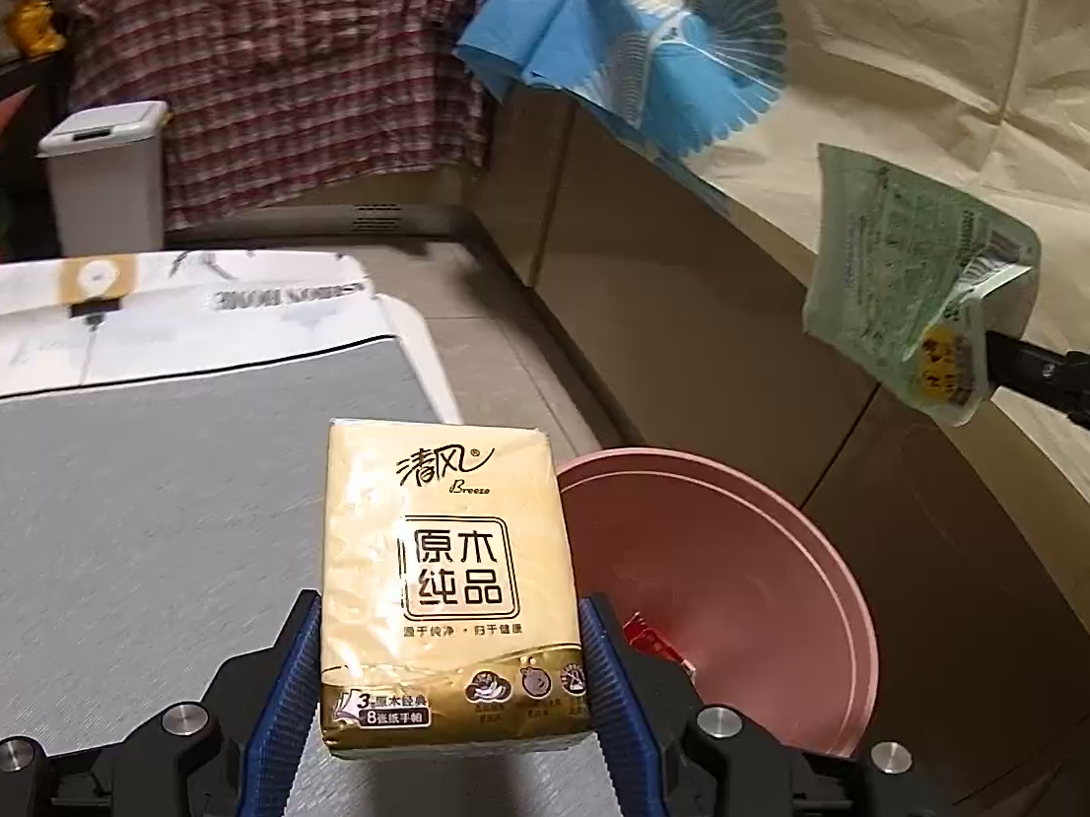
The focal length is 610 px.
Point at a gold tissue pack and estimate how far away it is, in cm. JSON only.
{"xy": [452, 639], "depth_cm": 11.0}
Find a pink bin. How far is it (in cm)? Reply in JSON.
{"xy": [720, 564], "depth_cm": 42.9}
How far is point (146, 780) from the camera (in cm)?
6.2
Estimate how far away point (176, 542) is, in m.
0.253
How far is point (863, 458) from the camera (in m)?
0.401
